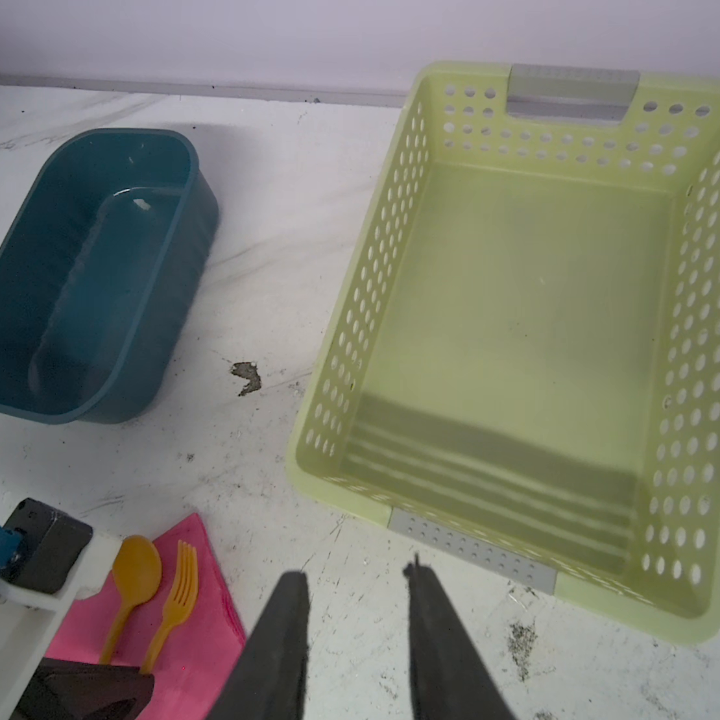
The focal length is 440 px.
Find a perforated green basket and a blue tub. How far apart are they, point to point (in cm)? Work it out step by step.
Perforated green basket: pixel (525, 411), depth ~ 30.2 cm
Blue tub: pixel (67, 338), depth ~ 40.4 cm
Gap in the image plane ~ 38.5 cm
Depth gap = 40.4 - 30.2 = 10.2 cm
Total distance = sqrt(gap in the image plane**2 + depth gap**2) = sqrt(38.5**2 + 10.2**2) = 39.8 cm
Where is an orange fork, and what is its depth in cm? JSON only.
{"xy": [179, 606], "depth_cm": 30.5}
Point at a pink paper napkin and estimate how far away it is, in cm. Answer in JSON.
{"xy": [205, 643], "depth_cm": 29.4}
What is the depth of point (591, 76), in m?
0.286
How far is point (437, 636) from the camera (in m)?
0.072
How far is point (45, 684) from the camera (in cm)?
21.5
